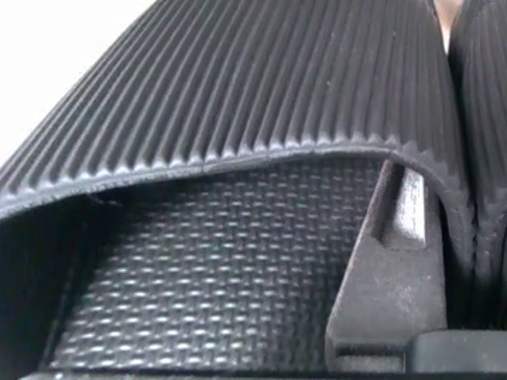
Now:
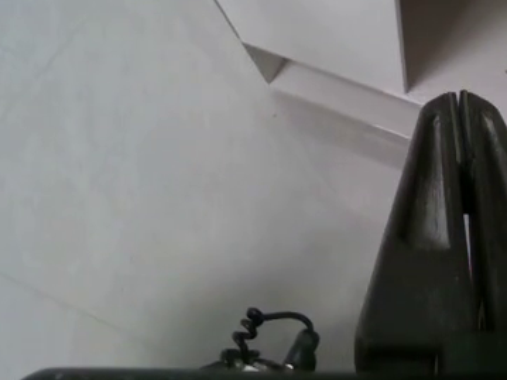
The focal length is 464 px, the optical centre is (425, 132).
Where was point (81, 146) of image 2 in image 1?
out of view
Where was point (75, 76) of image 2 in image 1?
out of view
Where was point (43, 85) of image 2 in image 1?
out of view
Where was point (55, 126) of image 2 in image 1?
out of view
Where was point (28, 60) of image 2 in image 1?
out of view
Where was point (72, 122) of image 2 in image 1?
out of view
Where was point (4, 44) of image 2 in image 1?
out of view
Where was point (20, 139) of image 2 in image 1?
out of view
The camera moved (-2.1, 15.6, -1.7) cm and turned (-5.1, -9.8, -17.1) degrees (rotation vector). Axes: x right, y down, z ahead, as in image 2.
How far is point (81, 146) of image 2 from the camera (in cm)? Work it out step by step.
Match in image 1: out of view, so can't triangulate
Estimated depth ~ 81.6 cm
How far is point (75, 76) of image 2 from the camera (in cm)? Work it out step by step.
Match in image 1: out of view, so can't triangulate
Estimated depth ~ 88.6 cm
